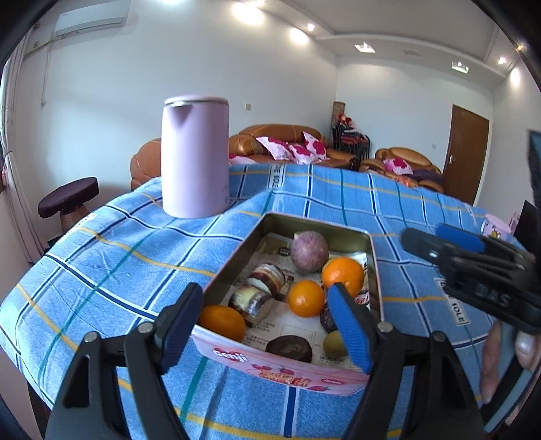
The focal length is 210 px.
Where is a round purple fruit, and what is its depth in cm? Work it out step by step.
Pixel: (309, 252)
Edges: (304, 231), (313, 272)
Apparent size = sqrt((313 - 304)^2 + (272 - 231)^2) = 42 px
Actual size: about 4.9 cm
Depth = focal length * actual size / apparent size = 210 * 4.9 / 42 = 24.5 cm
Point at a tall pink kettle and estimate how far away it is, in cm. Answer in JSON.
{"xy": [194, 156], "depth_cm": 30.9}
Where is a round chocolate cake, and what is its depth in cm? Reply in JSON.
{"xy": [289, 347], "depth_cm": 13.9}
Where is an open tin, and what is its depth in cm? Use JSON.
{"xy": [277, 371], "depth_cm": 12.0}
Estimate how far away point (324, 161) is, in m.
2.67
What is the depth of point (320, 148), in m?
2.91
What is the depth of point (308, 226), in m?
0.28
